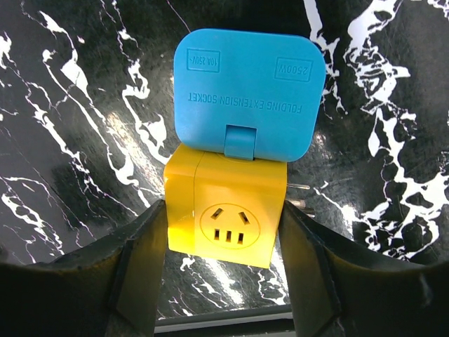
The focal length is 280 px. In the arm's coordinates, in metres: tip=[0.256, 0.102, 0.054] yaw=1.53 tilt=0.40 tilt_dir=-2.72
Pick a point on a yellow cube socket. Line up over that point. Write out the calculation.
Yellow cube socket: pixel (225, 201)
Going straight down, the gripper lands at: (224, 207)
Error right in the picture ≈ 0.003 m
Error up in the picture ≈ 0.014 m
Picture right, in the arm's axes = (cos(yaw), sin(yaw)) = (cos(1.53), sin(1.53)) = (0.041, 0.999)
Picture up, in the arm's axes = (-sin(yaw), cos(yaw)) = (-0.999, 0.041)
Move = error right × picture right + error up × picture up = 0.003 × (0.041, 0.999) + 0.014 × (-0.999, 0.041) = (-0.014, 0.004) m
Goal = tip + move = (0.256, 0.102) + (-0.014, 0.004) = (0.242, 0.106) m
Length of the move = √((-0.014)² + 0.004²) = 0.015 m
Lined up to begin with (within 0.02 m)? 0.015 < 0.02, so yes
